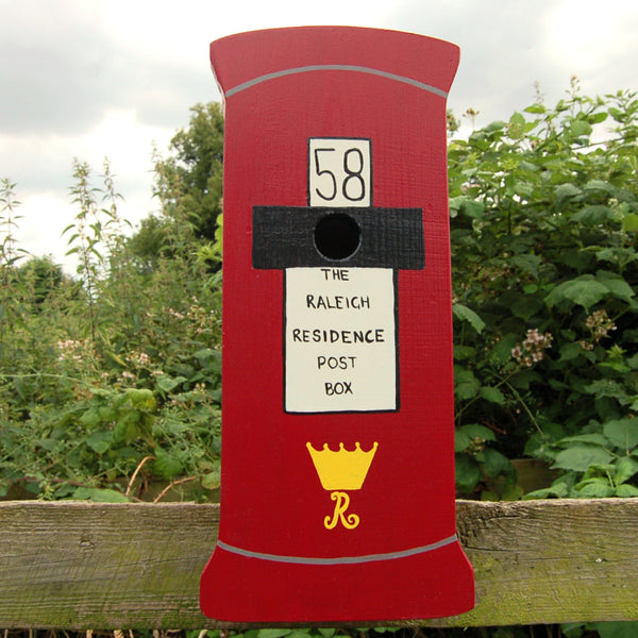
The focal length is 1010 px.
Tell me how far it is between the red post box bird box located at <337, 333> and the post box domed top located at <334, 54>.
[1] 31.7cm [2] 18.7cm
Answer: [2]
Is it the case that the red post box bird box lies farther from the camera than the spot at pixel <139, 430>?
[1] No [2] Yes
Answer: [1]
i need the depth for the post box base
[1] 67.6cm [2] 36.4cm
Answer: [1]
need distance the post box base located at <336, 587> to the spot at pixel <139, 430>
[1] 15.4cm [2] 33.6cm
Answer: [2]
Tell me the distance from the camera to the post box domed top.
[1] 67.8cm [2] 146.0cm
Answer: [1]
